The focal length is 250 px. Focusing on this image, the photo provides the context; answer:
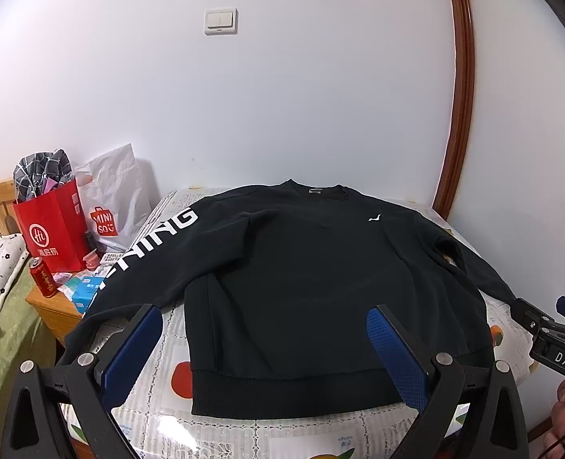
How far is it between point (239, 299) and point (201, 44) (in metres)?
0.653

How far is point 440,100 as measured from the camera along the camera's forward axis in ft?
2.080

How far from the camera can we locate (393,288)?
0.383 metres

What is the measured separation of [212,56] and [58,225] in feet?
2.121

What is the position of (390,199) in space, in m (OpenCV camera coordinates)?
(0.386, -0.108, 0.807)

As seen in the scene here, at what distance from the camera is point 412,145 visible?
714mm

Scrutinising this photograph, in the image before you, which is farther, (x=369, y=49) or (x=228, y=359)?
(x=369, y=49)

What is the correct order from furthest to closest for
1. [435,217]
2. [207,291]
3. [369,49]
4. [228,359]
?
1. [435,217]
2. [369,49]
3. [207,291]
4. [228,359]

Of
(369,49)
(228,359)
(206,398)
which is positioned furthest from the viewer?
(369,49)

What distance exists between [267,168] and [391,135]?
0.419m

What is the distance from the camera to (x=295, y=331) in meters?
0.304

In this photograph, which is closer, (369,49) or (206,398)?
(206,398)

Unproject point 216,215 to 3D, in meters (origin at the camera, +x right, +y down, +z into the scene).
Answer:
(-0.149, -0.033, 0.536)

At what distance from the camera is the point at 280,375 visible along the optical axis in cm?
24.0

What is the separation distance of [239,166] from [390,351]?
2.246 feet

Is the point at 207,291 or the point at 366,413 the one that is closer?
the point at 366,413

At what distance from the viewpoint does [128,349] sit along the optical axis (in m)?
0.067

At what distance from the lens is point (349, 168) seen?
0.740 m

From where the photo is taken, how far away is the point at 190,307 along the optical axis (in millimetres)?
300

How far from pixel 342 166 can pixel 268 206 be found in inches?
11.42

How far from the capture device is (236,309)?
0.328 m

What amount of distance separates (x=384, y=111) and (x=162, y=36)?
70.0 centimetres

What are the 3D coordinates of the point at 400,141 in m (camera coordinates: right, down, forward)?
(0.393, -0.288, 0.706)
